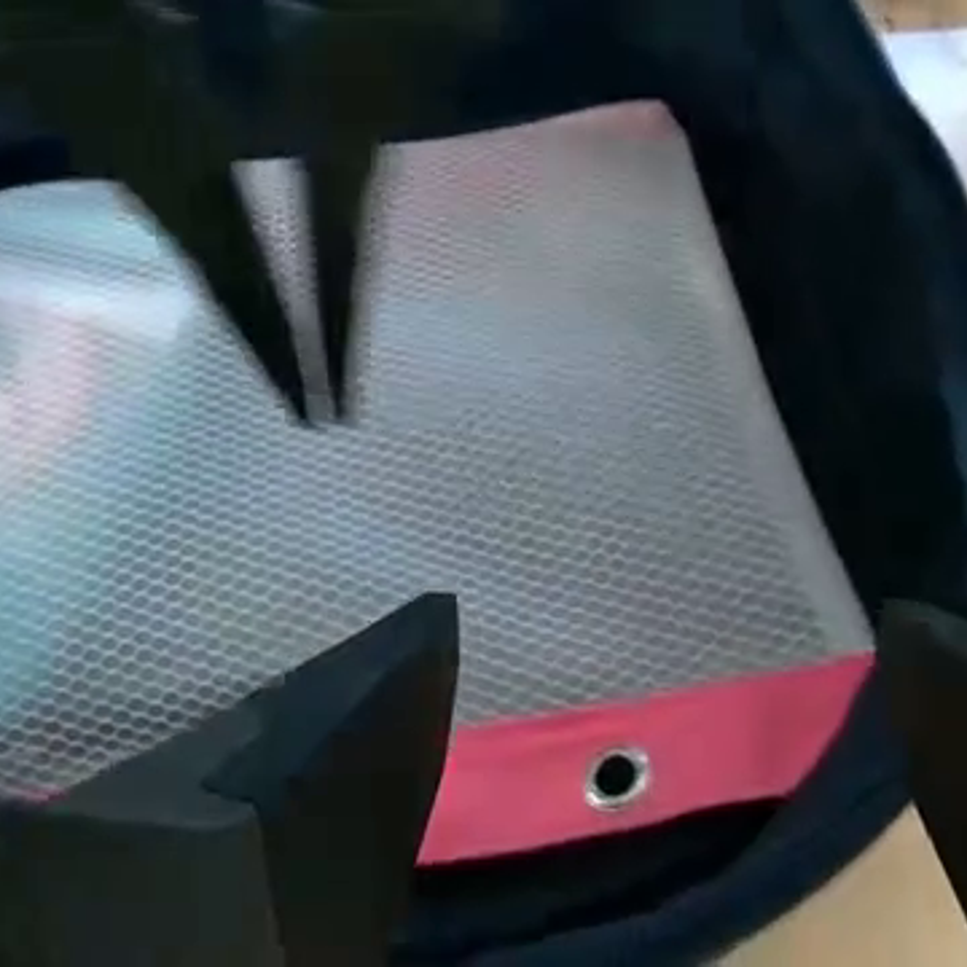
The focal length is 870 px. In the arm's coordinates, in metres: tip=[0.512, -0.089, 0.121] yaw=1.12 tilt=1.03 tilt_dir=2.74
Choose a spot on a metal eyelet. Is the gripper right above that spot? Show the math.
Metal eyelet: at (613, 780)
Spot straight below the gripper: (682, 849)
Offset right in the image ≈ -0.013 m
Offset up in the image ≈ 0.013 m
Image right, in the arm's axes = (cos(yaw), sin(yaw)) = (cos(1.12), sin(1.12)) = (0.436, 0.900)
Image up, in the arm's axes = (-sin(yaw), cos(yaw)) = (-0.900, 0.436)
Move = offset right × image right + offset up × image up = -0.013 × (0.436, 0.900) + 0.013 × (-0.900, 0.436) = (-0.017, -0.006) m
Goal = tip + move = (0.512, -0.089) + (-0.017, -0.006) = (0.495, -0.095) m
Length of the move = √((-0.017)² + (-0.006)²) = 0.018 m
Lined up (within 0.02 m)? 0.018 < 0.02, so yes
